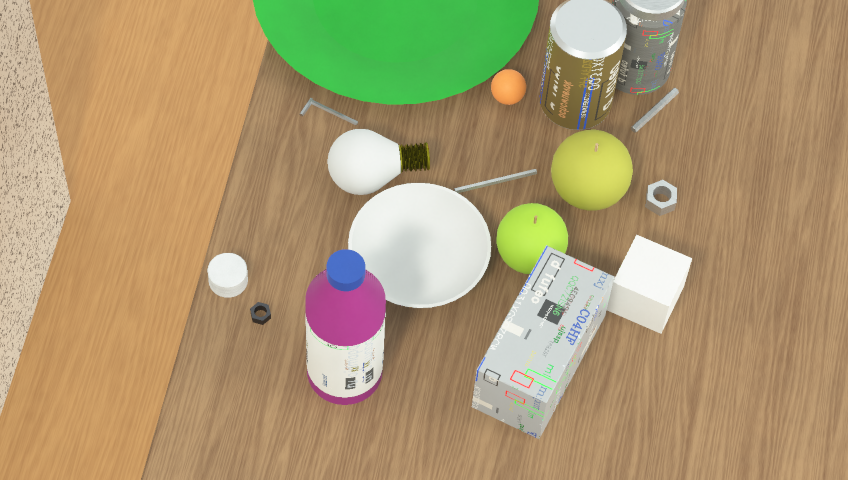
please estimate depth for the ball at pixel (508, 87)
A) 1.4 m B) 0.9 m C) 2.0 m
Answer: C) 2.0 m
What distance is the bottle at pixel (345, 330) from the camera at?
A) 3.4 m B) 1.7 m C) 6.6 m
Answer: B) 1.7 m
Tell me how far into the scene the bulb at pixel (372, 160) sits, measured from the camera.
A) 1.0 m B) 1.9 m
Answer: B) 1.9 m
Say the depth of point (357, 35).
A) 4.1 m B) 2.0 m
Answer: B) 2.0 m
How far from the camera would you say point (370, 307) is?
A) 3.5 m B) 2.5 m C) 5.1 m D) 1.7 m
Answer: D) 1.7 m
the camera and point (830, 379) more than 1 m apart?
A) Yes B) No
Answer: A) Yes
